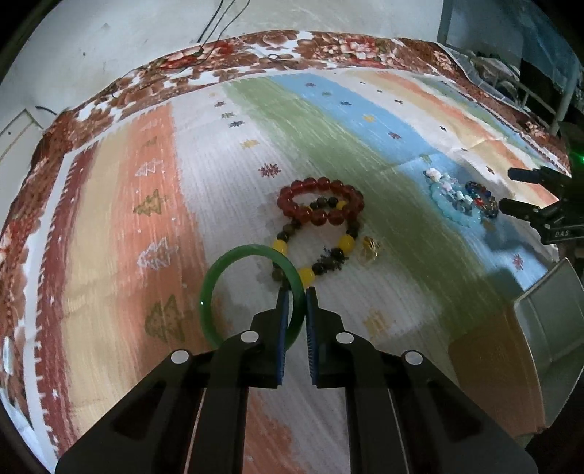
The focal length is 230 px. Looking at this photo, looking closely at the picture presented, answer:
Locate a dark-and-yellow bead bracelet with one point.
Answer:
[314, 252]

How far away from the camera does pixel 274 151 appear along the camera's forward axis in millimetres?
244

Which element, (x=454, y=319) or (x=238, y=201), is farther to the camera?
(x=238, y=201)

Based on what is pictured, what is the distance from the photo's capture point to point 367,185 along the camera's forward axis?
21.5cm

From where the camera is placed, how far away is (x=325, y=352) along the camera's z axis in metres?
0.073

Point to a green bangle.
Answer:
[219,277]

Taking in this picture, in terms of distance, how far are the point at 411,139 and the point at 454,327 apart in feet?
0.871

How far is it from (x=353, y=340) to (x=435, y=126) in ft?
1.377

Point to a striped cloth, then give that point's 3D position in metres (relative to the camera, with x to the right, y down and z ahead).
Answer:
(226, 153), at (-0.082, -0.103, 0.243)

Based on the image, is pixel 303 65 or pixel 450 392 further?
pixel 303 65

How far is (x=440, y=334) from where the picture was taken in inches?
5.20

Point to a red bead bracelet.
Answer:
(321, 202)

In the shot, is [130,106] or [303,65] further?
[303,65]

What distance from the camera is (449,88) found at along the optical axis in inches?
22.41

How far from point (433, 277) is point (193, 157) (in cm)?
28.6

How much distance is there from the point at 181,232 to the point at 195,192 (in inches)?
1.97

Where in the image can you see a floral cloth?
[292,44]

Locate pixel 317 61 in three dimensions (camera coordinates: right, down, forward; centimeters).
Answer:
(6.7, -57.8, 54.8)

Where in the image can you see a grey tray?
(551, 310)

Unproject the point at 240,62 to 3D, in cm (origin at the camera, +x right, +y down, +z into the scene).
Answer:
(-17.0, -54.9, 51.1)

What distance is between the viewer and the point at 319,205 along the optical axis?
0.197 meters

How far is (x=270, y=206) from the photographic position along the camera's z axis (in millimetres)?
199

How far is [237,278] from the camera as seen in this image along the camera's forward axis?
15.9 centimetres
